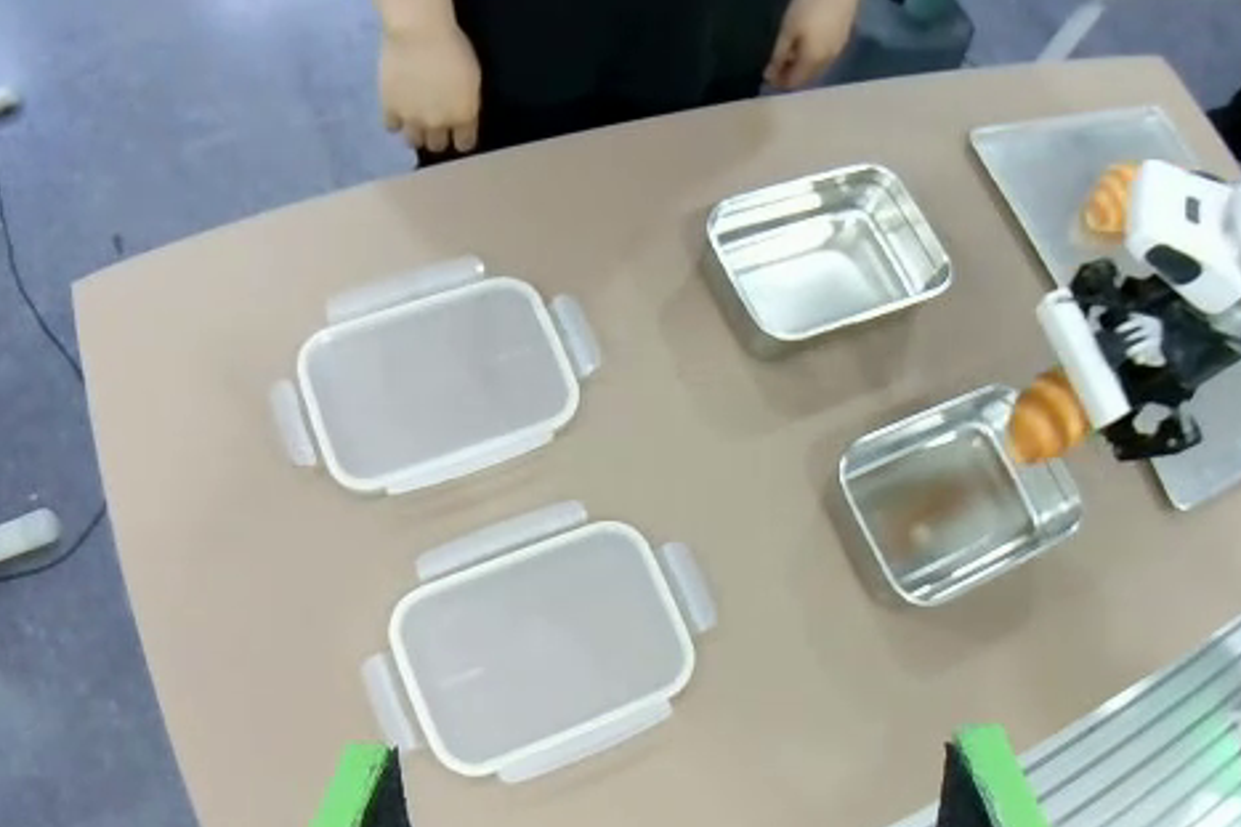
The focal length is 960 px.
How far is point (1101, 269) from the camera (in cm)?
49.1
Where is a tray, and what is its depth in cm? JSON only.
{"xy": [825, 253], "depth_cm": 78.2}
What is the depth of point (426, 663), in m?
0.61
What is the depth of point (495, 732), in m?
0.61
